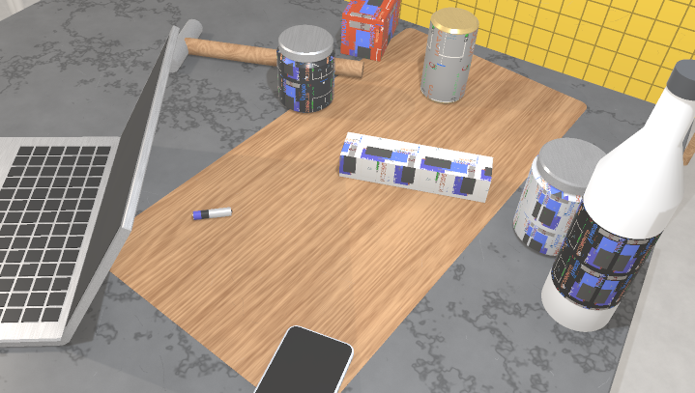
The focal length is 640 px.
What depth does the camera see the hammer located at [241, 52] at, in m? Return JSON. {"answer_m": 0.966}
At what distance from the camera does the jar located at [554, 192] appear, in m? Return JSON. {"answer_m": 0.673}
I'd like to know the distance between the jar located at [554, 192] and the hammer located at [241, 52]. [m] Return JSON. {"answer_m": 0.524}
